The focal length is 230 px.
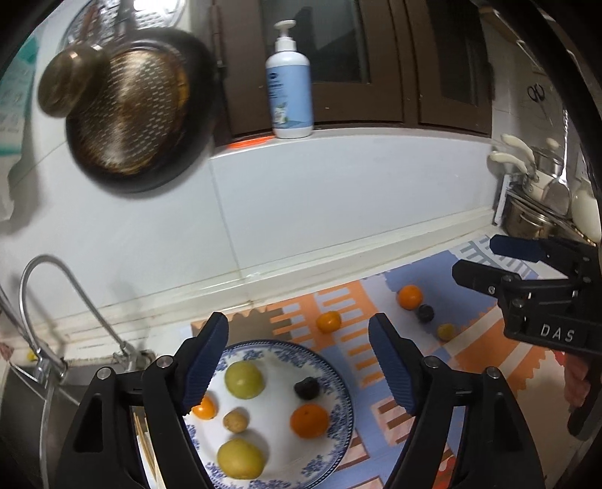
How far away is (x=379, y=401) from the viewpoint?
22.2 cm

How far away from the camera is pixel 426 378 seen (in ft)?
0.21

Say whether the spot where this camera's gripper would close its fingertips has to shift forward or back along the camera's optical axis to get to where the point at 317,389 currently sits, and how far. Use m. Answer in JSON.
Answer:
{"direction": "forward", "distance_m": 0.103}

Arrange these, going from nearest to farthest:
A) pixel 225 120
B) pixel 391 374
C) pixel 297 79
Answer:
pixel 391 374
pixel 297 79
pixel 225 120

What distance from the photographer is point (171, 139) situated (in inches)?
8.02

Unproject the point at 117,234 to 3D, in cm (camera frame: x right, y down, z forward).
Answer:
(-27.2, -3.1, 26.8)

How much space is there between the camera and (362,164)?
0.33 meters

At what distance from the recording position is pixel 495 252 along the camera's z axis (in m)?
0.15

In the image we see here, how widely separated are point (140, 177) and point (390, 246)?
0.43 meters

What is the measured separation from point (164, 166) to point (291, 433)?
0.34 meters

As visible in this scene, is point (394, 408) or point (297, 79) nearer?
point (394, 408)

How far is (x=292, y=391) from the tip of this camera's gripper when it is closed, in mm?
174

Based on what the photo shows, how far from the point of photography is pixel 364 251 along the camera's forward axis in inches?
16.04

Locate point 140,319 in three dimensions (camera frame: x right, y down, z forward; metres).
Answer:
(-0.288, 0.116, 0.338)

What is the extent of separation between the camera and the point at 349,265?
41.2cm

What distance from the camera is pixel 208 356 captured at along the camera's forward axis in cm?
8.5

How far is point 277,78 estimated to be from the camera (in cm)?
23.9

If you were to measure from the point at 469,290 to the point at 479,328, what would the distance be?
0.297 feet

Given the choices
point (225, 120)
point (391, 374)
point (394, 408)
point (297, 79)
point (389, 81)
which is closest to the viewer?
point (391, 374)

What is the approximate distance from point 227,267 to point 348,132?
0.29m

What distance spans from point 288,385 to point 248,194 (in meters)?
0.26

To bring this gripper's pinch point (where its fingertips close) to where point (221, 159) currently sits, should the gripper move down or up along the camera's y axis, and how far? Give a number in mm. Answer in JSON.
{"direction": "up", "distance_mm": 159}

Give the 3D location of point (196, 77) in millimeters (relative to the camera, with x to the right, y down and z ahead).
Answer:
(-110, -193, 177)

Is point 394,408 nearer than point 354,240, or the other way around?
point 394,408

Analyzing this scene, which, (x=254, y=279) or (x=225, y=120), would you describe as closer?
(x=225, y=120)

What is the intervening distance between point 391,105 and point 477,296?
1.289 feet

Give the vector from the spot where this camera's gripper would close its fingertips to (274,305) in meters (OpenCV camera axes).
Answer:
(-0.038, 0.047, 0.240)
